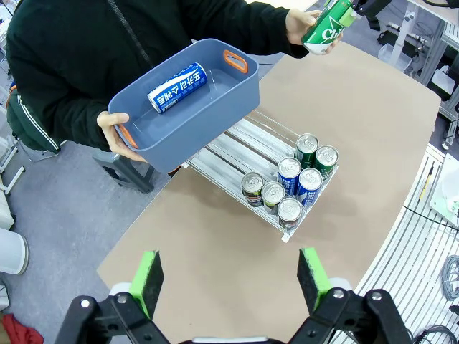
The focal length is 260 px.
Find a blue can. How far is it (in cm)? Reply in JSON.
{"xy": [177, 87], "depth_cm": 52.3}
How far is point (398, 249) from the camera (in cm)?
67.5
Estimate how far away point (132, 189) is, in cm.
180.3
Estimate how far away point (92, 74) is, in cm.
54.1
